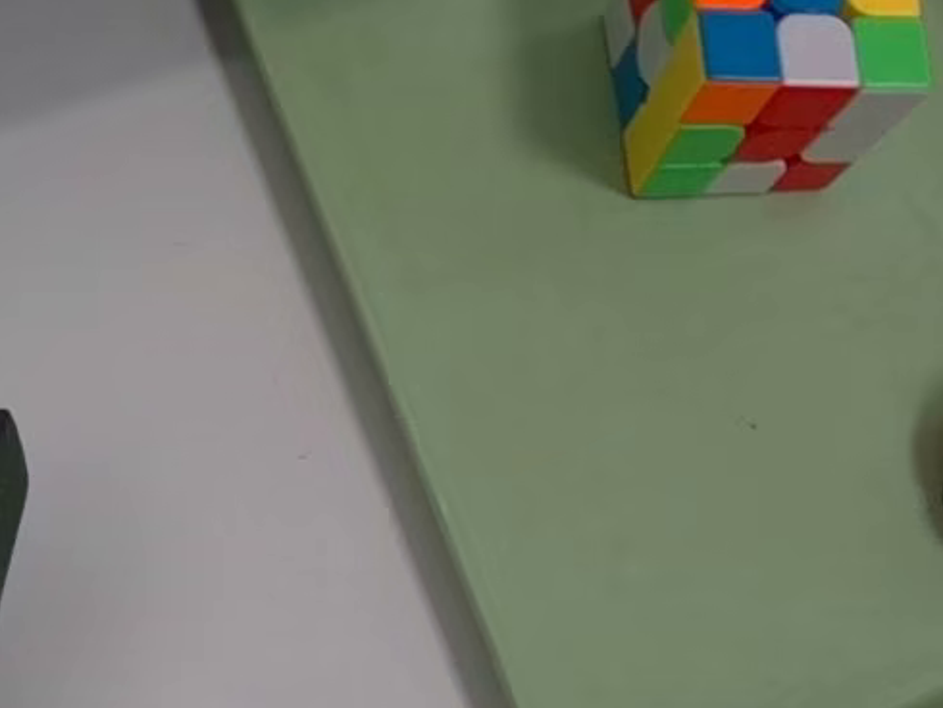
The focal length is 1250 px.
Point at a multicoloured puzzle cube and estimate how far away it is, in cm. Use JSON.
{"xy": [761, 18], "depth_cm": 27.6}
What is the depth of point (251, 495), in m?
0.295
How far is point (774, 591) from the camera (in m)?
0.306
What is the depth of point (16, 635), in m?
0.281
